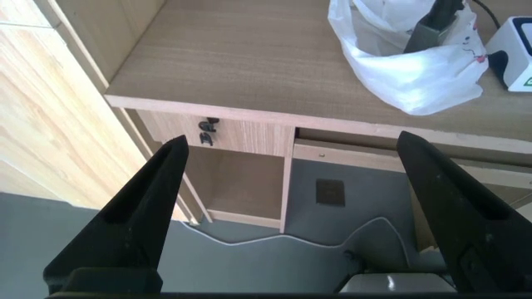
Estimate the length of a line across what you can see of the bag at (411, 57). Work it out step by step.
True span ≈ 20.8 cm
Opposite edges: (346, 57), (486, 57)
Span in pixels = 486 - 346 = 140 px
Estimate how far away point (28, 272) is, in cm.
94.6
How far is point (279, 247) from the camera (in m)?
0.989
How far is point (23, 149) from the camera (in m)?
0.660
